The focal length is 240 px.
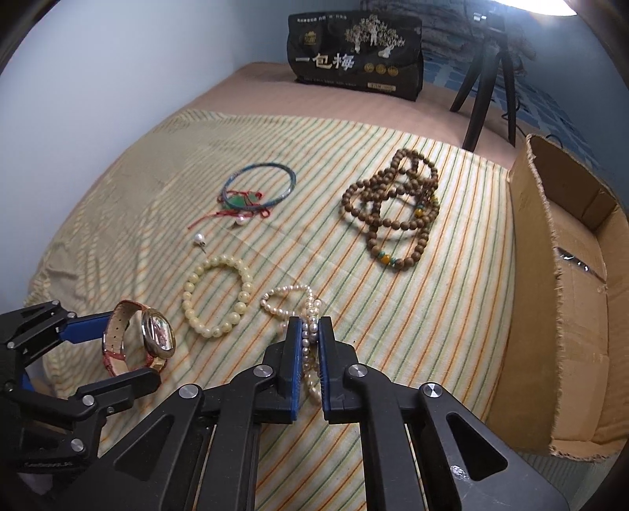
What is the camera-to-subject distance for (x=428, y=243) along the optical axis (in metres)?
0.16

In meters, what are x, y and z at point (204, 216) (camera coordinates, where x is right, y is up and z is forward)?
(-0.095, 0.040, 0.202)

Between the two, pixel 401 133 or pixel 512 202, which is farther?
pixel 401 133

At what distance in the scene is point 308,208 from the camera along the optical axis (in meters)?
0.19

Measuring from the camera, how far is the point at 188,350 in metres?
0.14

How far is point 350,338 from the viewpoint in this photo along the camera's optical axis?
5.26 inches

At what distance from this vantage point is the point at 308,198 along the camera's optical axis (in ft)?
0.64

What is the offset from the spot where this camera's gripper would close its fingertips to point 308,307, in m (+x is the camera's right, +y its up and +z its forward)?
(-0.002, 0.009, 0.015)

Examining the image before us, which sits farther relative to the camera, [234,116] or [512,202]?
[234,116]

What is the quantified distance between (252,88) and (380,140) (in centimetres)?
32.3

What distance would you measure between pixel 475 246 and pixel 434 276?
0.157ft

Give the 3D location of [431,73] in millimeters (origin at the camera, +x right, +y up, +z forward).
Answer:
(312, 482, 419)

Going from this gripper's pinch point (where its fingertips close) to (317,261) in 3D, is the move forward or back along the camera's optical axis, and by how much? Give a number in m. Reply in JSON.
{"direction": "forward", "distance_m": 0.033}

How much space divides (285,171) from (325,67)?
0.27 meters

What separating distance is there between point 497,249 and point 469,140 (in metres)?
0.16

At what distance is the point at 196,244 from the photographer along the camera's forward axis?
187 millimetres

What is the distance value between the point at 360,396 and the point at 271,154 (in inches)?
9.36

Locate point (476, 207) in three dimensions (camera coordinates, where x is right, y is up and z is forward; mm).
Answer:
(145, 47, 171)

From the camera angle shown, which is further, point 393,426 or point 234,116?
point 234,116

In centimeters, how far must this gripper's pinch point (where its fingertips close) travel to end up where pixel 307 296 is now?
2.6

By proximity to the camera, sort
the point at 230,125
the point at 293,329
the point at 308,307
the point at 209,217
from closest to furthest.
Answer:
the point at 293,329
the point at 308,307
the point at 209,217
the point at 230,125

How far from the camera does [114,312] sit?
0.413ft

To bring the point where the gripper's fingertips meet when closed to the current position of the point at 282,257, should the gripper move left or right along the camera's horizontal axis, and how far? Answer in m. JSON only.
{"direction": "left", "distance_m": 0.020}

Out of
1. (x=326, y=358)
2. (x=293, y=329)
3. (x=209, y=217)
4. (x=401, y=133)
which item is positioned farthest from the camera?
(x=401, y=133)

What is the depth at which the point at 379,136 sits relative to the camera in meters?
0.23

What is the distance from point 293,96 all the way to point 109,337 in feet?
1.32

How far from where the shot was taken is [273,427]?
11.2 centimetres
